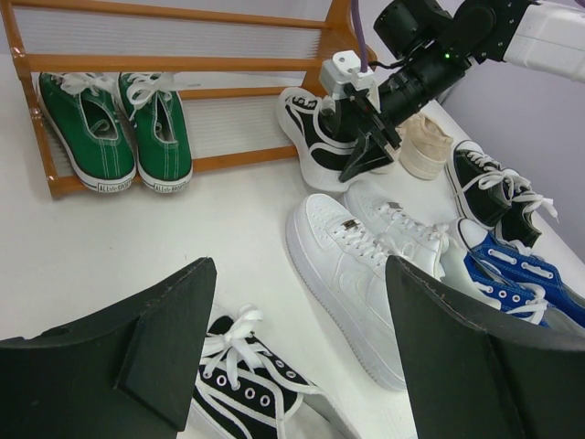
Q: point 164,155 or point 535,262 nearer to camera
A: Point 164,155.
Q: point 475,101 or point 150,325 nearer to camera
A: Point 150,325.
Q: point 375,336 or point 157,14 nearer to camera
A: Point 375,336.
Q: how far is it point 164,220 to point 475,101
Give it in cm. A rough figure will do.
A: 86 cm.
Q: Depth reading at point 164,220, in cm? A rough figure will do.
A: 47 cm.
